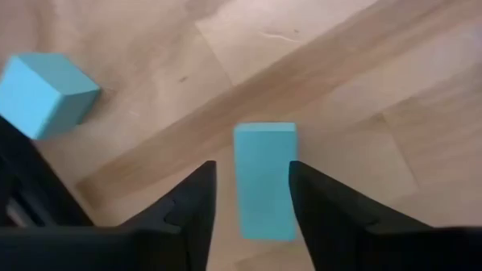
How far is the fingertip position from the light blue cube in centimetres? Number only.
9.9
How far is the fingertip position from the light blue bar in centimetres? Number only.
2.0
